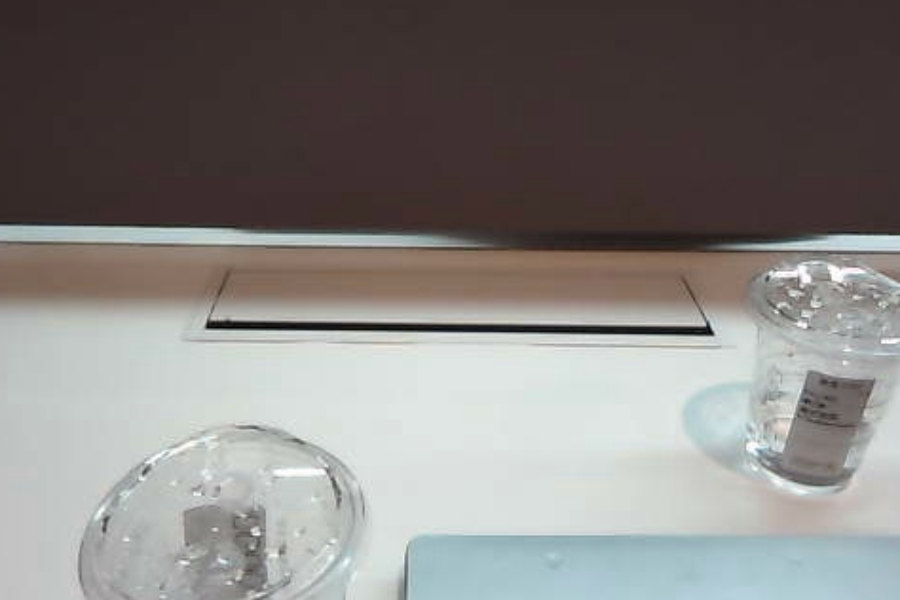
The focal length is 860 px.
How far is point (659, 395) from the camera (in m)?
0.567
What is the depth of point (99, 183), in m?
0.709
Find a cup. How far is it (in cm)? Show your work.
Position in the image: (843, 327)
Endpoints: (747, 464), (870, 271)
Span in pixels = sqrt((870 - 747)^2 + (464 - 271)^2) = 229 px
Real span: about 12.8 cm
Depth = focal length * real span / span in pixels = 860 * 12.8 / 229 = 48.1 cm
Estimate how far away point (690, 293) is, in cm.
68.9
